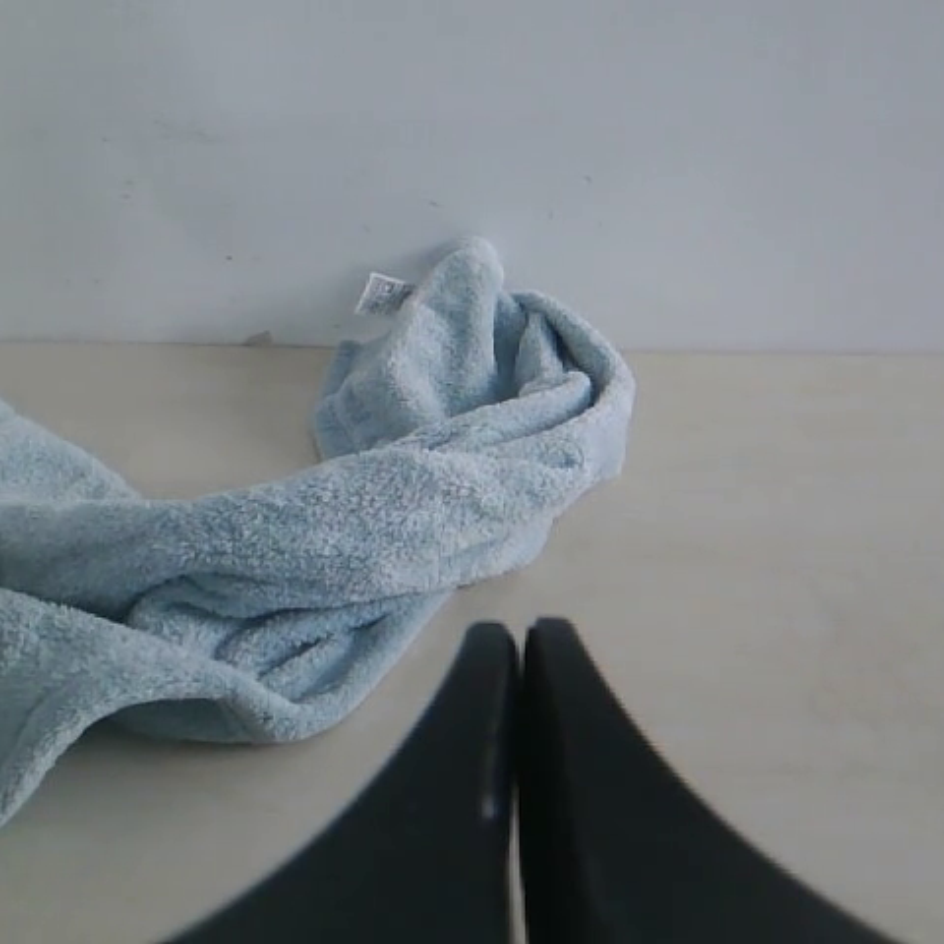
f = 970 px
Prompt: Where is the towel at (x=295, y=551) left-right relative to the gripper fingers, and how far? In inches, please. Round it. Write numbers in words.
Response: Left by three inches.

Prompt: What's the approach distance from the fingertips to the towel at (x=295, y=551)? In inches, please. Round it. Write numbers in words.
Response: Nine inches.

